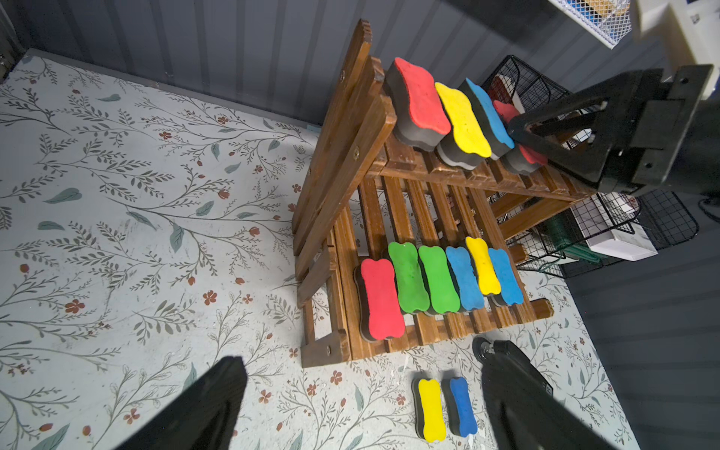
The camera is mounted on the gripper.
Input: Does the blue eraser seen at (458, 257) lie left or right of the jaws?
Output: Right.
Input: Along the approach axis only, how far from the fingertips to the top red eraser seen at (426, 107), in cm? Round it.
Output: 13cm.
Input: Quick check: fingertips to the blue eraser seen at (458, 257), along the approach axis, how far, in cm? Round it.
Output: 19cm.
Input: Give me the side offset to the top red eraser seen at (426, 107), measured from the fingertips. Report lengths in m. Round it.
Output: Right by 0.05m.
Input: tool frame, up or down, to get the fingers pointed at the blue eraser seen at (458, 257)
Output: Down.
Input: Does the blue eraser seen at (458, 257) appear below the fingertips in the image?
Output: No.
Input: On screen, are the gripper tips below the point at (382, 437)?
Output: No.
